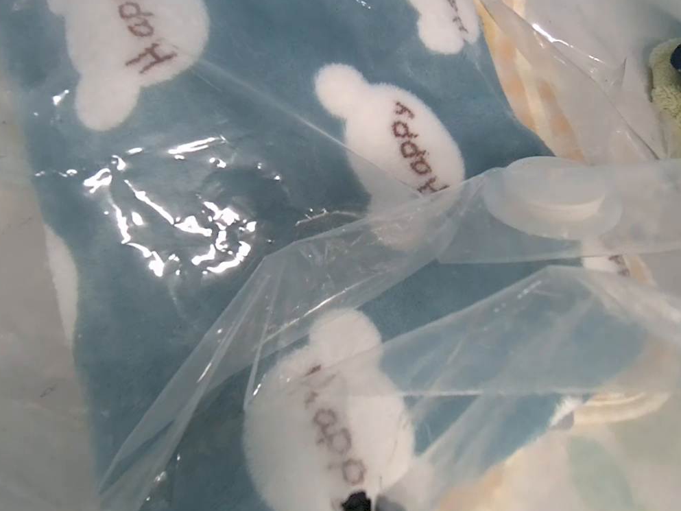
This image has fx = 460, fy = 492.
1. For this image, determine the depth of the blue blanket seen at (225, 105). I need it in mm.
The camera is 166mm from the blue blanket seen at (225, 105).
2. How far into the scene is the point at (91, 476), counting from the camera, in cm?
17.3cm, roughly.
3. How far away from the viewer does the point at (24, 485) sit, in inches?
I'd estimate 6.6in.
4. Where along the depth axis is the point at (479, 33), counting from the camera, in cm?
It's about 22.3cm away.
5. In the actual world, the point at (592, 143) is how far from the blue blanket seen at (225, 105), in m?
~0.262m
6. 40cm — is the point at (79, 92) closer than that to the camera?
yes
